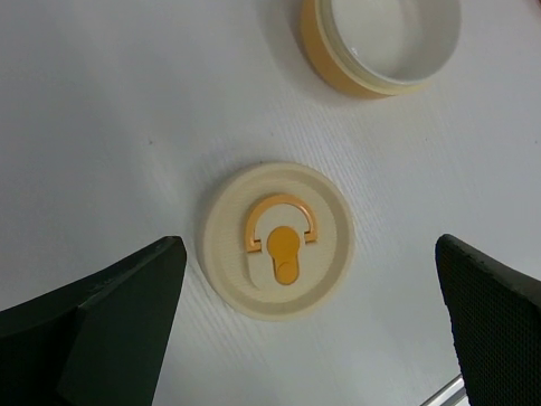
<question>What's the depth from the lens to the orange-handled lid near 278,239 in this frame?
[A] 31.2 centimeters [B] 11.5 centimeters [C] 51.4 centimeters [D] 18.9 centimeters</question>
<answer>A</answer>
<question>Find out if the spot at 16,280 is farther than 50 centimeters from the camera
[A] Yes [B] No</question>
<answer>B</answer>
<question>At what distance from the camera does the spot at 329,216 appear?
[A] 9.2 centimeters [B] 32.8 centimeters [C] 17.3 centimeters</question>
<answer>B</answer>
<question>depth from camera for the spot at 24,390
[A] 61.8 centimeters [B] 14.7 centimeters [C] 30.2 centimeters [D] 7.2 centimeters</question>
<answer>D</answer>
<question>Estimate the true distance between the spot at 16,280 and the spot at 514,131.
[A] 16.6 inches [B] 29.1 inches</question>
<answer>A</answer>
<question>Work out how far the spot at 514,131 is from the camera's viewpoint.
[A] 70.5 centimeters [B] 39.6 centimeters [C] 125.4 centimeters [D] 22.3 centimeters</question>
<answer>B</answer>
